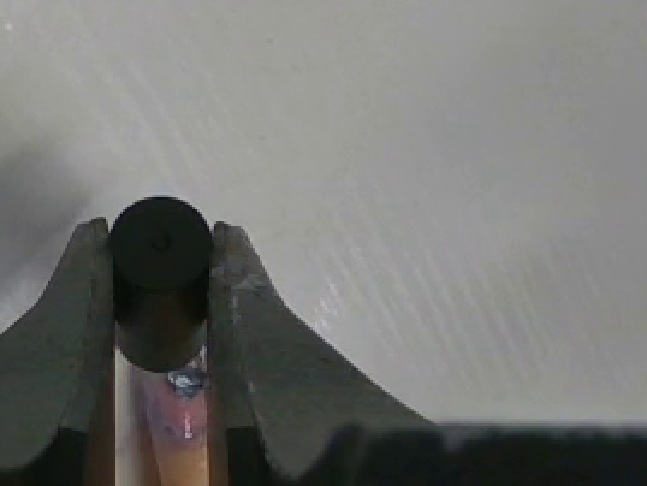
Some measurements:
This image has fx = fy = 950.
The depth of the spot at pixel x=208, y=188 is 7 inches.
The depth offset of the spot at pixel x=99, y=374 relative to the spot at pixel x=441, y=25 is -5 inches.
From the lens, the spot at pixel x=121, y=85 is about 6 inches away.
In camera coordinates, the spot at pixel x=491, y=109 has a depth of 9 inches.
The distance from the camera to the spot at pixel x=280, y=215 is 8 inches.
